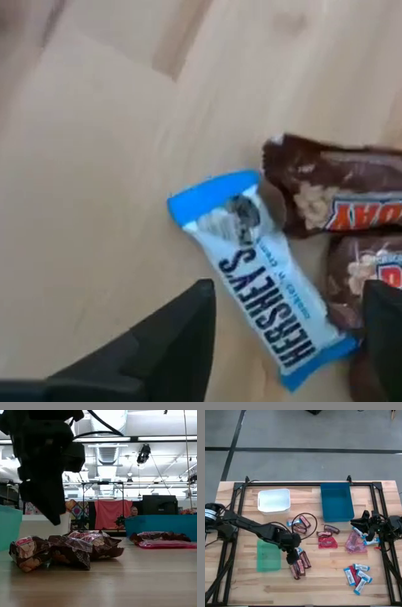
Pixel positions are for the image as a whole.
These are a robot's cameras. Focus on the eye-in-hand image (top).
**How far ahead of the fingertips, along the approach axis, is the blue-and-white bar at (270, 291) (millimetres)?**
30 mm

